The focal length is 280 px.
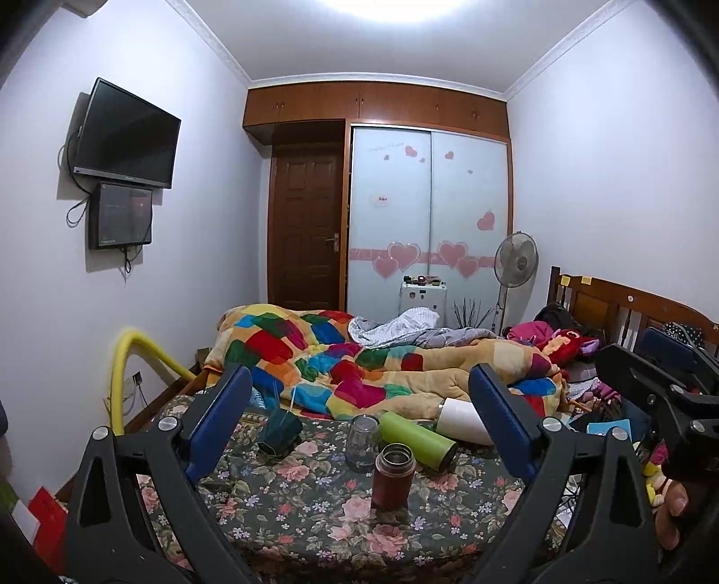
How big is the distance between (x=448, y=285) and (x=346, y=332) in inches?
55.16

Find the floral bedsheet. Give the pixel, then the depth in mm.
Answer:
(288, 503), 348 mm

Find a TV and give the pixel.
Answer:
(126, 135)

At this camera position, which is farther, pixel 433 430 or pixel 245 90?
pixel 245 90

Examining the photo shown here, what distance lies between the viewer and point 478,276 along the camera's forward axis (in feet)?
7.775

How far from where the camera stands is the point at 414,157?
7.298 feet

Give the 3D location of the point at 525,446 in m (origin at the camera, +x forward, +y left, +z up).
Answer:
(0.065, -0.052, -0.049)

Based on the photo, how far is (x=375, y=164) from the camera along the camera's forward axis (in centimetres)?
225.7

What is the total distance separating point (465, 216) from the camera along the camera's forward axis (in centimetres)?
229.4

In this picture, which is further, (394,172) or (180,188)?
(394,172)

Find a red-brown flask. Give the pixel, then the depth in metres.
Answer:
(394, 477), 0.318 metres

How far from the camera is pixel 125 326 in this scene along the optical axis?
1.016m

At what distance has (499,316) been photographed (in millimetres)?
2114

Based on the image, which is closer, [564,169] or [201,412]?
[201,412]

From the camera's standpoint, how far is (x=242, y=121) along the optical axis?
2141 mm

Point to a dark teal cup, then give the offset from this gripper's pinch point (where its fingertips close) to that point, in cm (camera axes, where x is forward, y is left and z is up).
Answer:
(280, 434), offset (33.1, 15.3, -24.2)

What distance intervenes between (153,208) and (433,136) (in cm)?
227.9

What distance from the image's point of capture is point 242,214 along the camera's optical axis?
2.493 metres

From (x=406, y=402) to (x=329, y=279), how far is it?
2.374m

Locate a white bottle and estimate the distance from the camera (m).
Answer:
(463,421), 0.479 m

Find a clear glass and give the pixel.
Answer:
(362, 443)

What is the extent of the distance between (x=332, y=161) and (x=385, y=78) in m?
1.116

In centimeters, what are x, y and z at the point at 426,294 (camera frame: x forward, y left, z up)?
(207.6, -50.2, -4.2)
